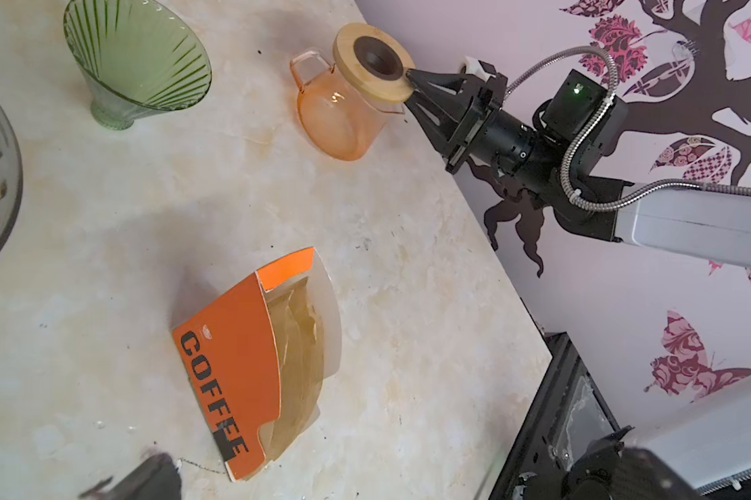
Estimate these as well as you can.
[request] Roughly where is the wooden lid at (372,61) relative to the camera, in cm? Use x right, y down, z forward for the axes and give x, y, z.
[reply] (-2.6, -16.5, 49.2)
